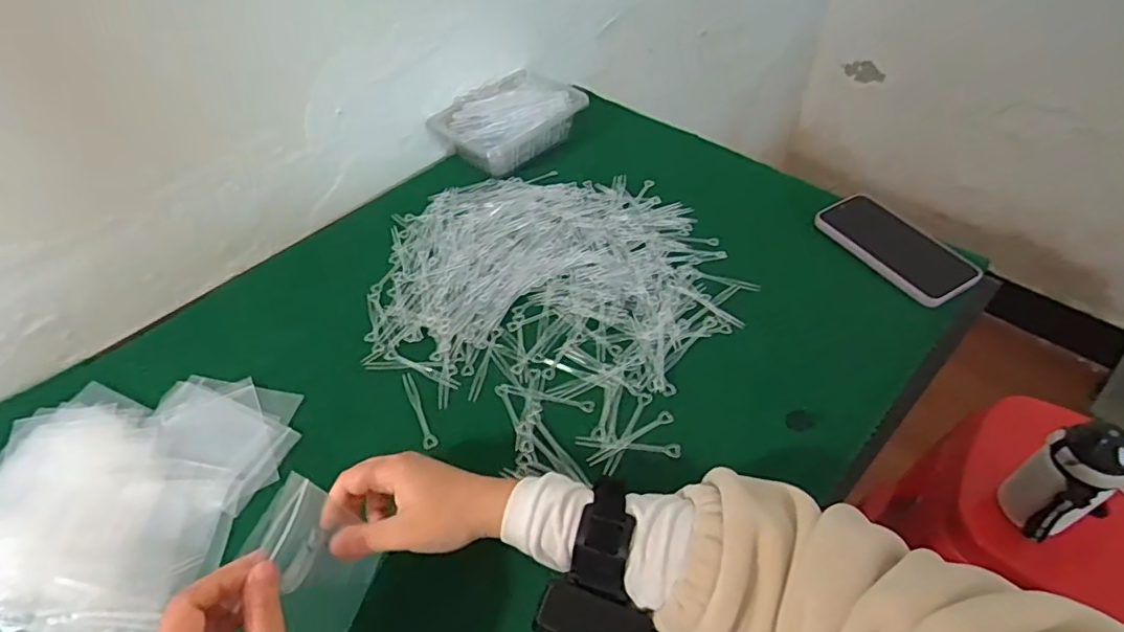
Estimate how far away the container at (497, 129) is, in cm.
79.4
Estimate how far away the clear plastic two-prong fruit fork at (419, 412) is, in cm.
54.6
